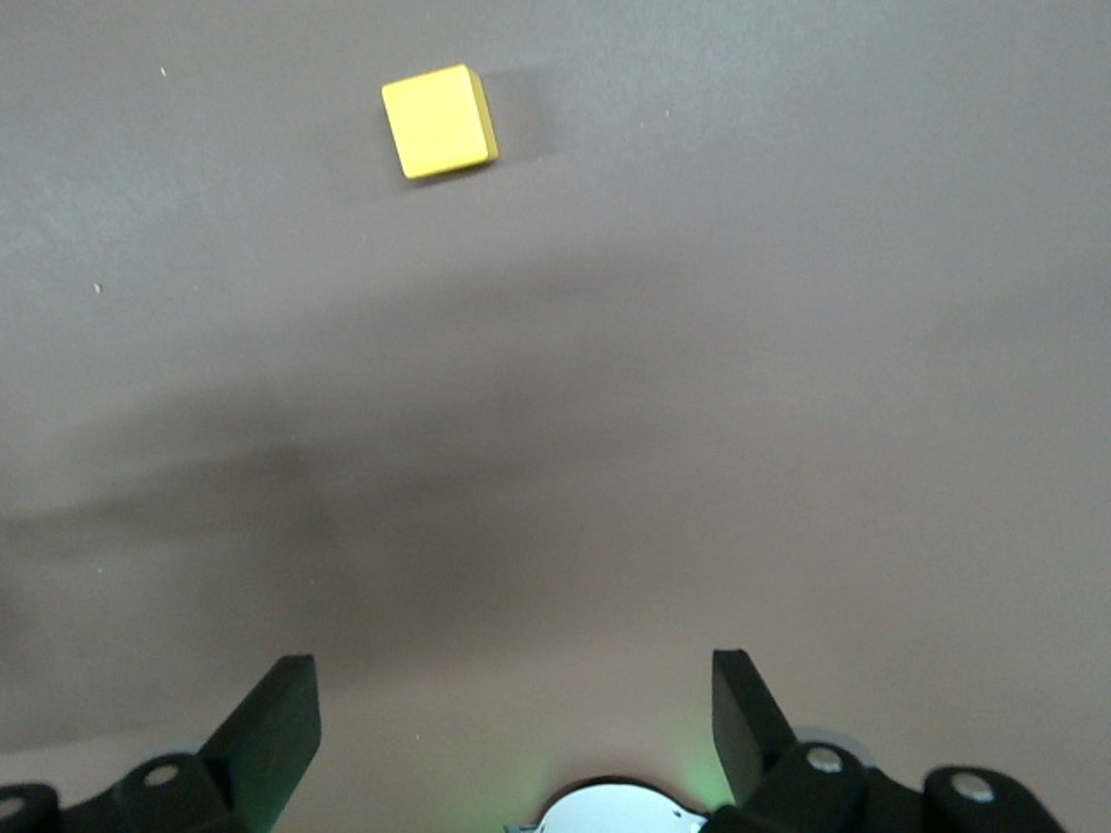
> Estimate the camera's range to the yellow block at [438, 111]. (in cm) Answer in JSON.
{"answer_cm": 37.1}
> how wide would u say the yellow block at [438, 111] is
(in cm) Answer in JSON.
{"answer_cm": 5.5}
